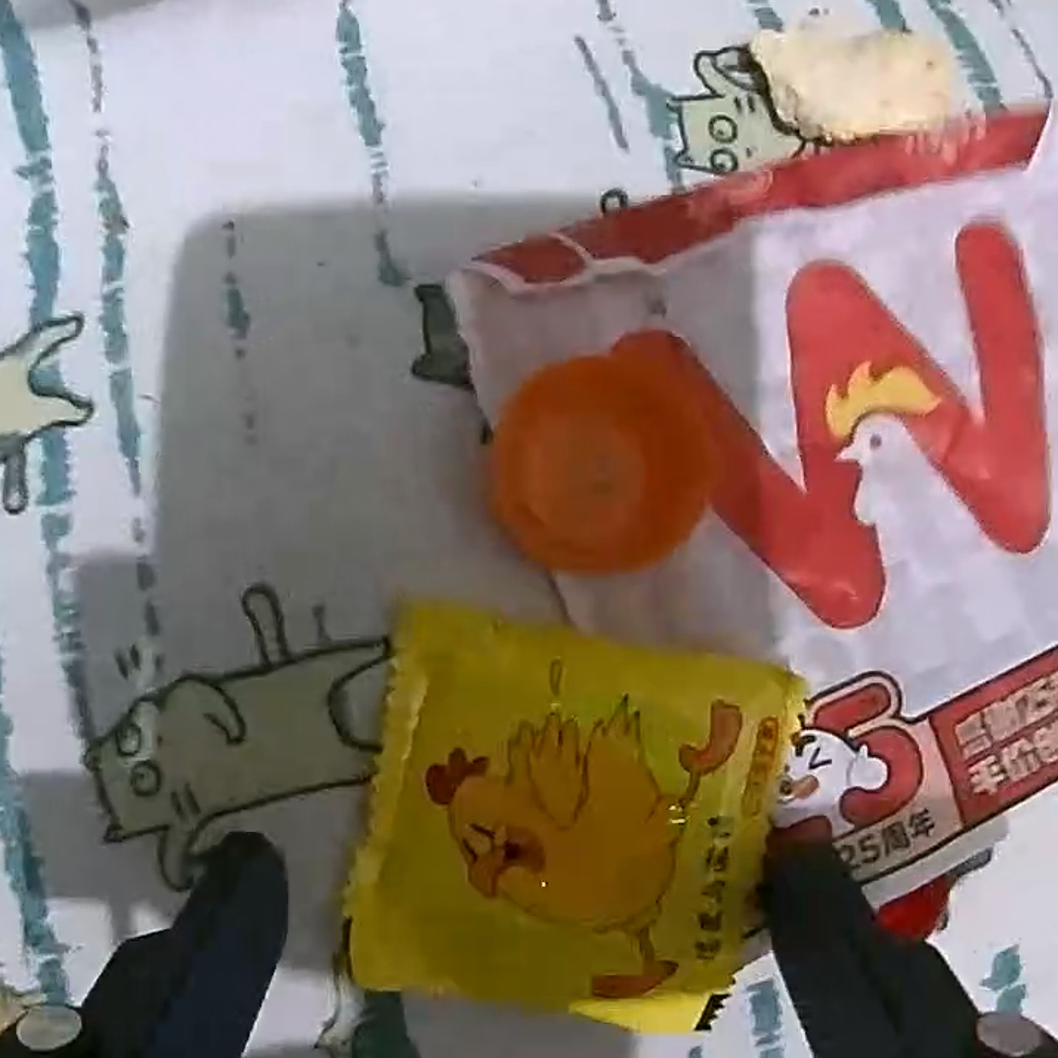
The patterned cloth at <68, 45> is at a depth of 5.0 inches.
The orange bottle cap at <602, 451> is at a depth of 5.1 inches.
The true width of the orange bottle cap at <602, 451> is 1.3 inches.
